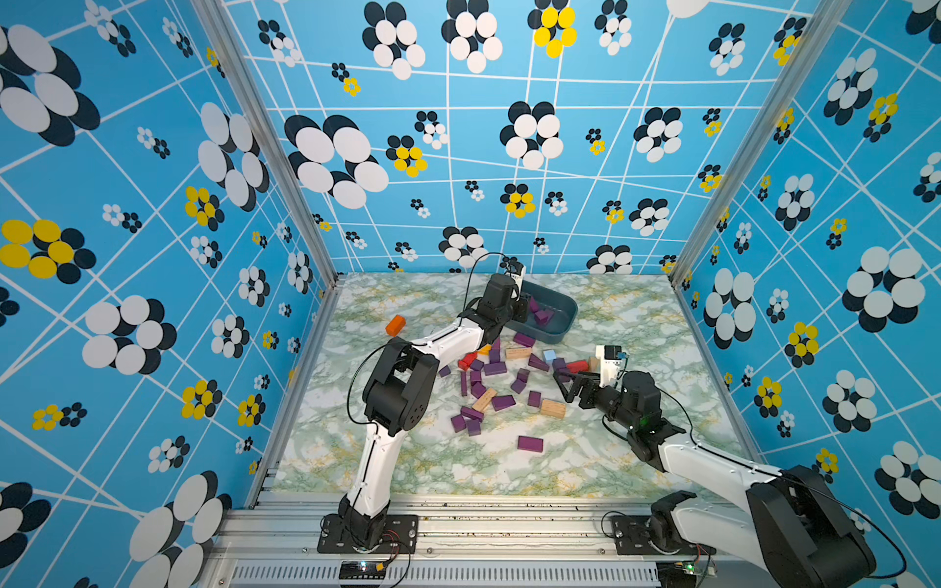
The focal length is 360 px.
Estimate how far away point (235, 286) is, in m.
0.804
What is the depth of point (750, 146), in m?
0.889
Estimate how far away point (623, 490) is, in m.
0.812
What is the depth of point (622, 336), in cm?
107.2
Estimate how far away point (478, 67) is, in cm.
79.3
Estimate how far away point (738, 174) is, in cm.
93.8
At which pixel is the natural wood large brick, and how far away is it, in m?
(549, 407), 0.905 m
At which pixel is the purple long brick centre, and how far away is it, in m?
(500, 403), 0.937 m
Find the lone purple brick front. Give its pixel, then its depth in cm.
(534, 444), 86.6 cm
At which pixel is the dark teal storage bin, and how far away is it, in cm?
(564, 307), 110.3 cm
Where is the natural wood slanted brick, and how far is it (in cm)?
(480, 406), 92.6 cm
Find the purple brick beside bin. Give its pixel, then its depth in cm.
(521, 339), 106.0 cm
